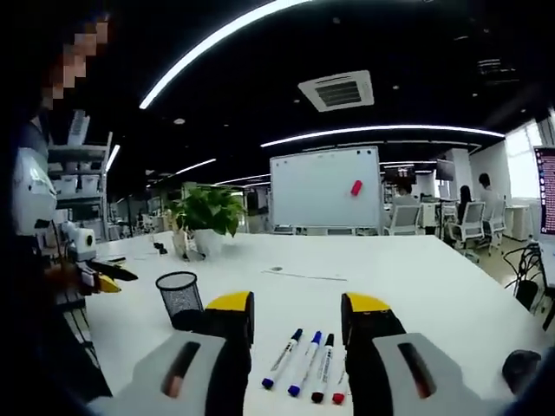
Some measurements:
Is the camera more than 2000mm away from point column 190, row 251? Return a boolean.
false
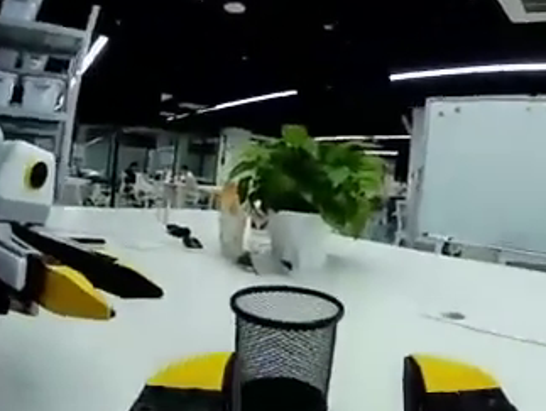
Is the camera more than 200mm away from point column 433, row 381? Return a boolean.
false
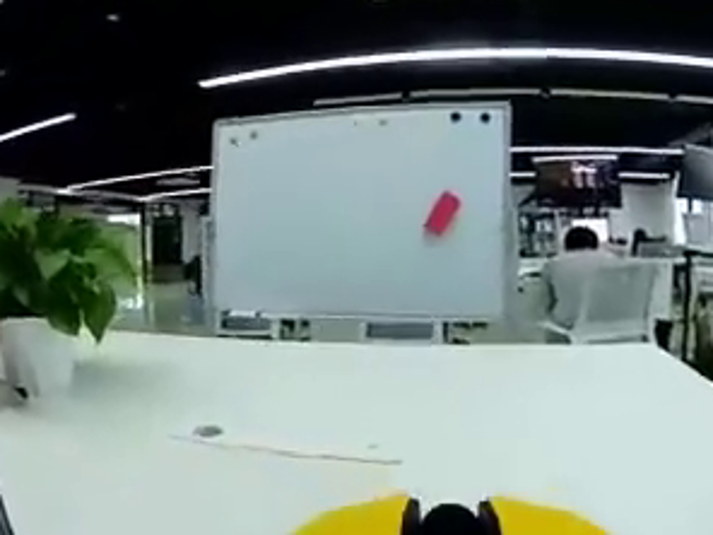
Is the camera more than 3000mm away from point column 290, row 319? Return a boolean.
false
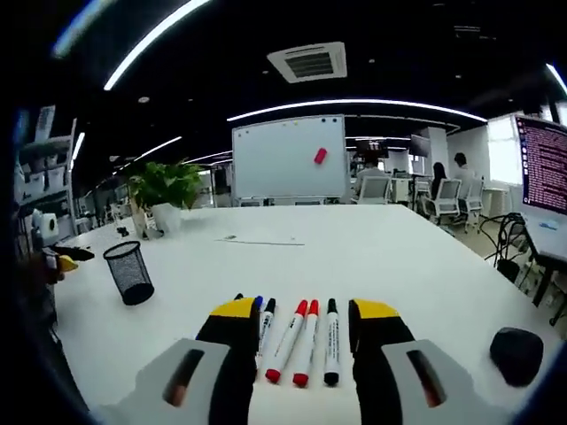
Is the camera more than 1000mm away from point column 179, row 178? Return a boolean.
false
